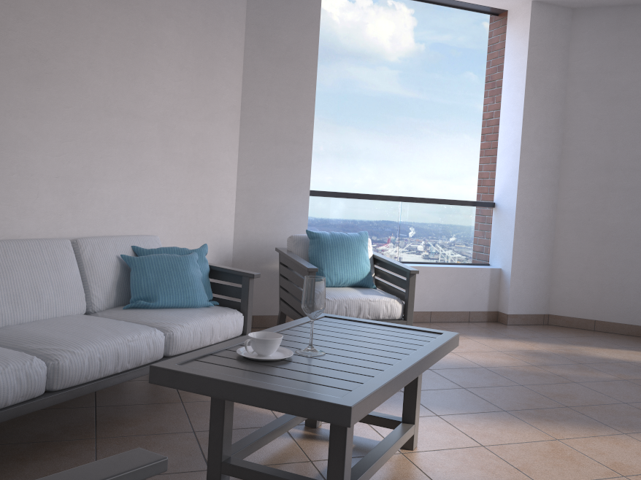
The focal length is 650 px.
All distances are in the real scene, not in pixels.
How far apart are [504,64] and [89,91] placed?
13.0ft

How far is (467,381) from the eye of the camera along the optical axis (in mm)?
3881

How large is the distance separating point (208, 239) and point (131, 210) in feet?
2.73

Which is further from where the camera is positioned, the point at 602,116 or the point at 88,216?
the point at 602,116

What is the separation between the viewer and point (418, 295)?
5.68 metres

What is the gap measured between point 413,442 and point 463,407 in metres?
0.72

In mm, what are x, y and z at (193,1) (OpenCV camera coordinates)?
(-841, -1575, 4266)

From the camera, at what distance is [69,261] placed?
10.6 ft

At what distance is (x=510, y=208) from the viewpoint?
19.2 ft

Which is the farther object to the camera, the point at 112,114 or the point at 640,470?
the point at 112,114

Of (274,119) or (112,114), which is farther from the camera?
(274,119)

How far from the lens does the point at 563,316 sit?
5.92m

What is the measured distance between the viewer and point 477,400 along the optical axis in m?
3.53

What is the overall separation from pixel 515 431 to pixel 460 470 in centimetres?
61

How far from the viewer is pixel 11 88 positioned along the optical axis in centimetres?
311

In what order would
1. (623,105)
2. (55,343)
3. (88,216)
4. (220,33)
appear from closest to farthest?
(55,343)
(88,216)
(220,33)
(623,105)

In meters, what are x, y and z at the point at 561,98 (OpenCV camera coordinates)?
(2.20, -1.29, 5.84)

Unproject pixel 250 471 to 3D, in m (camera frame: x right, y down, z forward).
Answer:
(-0.24, 0.78, 2.21)

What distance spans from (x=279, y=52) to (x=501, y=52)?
233cm

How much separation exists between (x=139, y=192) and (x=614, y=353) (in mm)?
3668

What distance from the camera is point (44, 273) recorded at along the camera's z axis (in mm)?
3050

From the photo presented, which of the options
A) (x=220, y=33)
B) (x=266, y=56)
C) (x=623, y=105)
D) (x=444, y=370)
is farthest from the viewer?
(x=623, y=105)

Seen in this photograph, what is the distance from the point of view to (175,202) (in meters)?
4.29
